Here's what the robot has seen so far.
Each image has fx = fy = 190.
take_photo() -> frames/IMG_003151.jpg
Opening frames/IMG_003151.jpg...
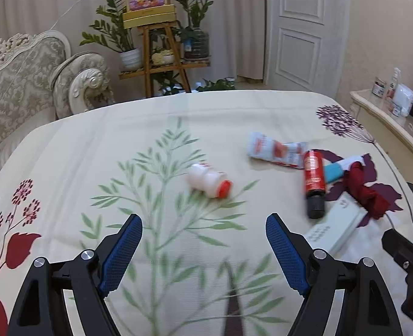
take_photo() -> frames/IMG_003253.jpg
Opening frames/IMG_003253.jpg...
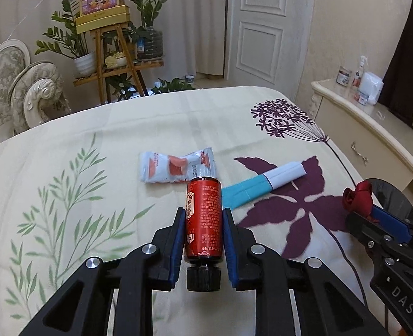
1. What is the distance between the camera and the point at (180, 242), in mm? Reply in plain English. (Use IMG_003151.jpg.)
That's 145mm.
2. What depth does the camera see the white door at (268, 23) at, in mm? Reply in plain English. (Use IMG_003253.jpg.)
1187mm or so.
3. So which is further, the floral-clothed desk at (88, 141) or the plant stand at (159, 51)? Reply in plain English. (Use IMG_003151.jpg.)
The plant stand lies farther out.
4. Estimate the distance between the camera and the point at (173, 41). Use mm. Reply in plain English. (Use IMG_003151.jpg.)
Depth: 868mm.
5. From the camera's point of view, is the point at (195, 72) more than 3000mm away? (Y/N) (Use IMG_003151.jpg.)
N
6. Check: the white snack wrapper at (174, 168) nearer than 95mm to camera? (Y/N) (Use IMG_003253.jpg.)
N
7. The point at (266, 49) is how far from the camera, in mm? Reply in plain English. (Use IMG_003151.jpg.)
Maybe 1657mm.
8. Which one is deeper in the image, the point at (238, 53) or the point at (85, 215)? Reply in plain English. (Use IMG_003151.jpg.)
The point at (238, 53), I'd say.
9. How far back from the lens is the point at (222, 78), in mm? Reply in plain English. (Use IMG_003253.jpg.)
Approximately 1982mm.
